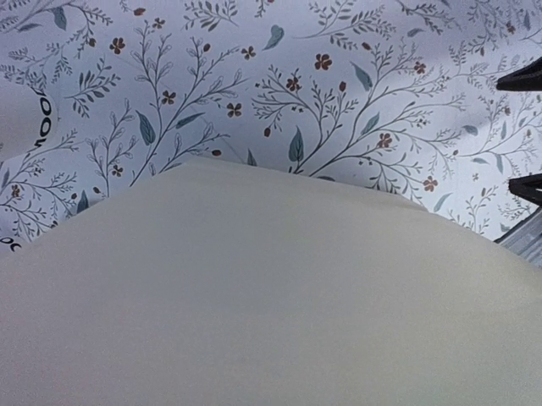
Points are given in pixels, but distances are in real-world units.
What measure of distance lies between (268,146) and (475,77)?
25.3 cm

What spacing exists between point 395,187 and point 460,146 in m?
0.095

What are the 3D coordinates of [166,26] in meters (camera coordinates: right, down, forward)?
(-0.095, -0.161, 0.226)

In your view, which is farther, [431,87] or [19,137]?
[431,87]

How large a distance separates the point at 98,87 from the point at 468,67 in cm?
39.2

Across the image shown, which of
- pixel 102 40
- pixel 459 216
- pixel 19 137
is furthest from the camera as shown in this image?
pixel 459 216

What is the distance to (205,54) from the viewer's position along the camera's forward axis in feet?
0.772

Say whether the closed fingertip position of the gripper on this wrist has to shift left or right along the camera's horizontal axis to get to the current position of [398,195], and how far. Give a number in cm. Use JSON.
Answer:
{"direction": "right", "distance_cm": 13.0}

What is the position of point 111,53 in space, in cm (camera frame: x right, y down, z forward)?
(-15.2, -14.1, 22.7)

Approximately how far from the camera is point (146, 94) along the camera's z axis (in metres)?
0.240

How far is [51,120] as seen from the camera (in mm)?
223

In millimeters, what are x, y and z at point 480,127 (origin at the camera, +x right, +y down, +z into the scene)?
(244, -82, 264)

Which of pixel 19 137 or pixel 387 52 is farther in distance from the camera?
pixel 387 52

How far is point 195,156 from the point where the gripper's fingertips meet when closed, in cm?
19.9

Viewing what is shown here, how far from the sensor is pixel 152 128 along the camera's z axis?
9.78 inches

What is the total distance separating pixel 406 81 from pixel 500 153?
16.2 centimetres

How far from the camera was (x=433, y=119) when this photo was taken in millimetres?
260

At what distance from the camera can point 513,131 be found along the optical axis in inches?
10.50

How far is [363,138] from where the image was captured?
0.262m

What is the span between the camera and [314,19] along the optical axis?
232mm

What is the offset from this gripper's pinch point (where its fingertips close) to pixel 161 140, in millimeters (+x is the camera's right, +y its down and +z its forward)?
(-100, -106, 158)

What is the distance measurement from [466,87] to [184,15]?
0.993 ft

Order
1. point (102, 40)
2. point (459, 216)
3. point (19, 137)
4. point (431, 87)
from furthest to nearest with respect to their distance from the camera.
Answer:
1. point (459, 216)
2. point (431, 87)
3. point (102, 40)
4. point (19, 137)

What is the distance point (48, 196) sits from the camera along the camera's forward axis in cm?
25.6

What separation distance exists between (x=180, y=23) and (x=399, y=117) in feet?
0.749

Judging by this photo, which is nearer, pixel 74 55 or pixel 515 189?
pixel 515 189
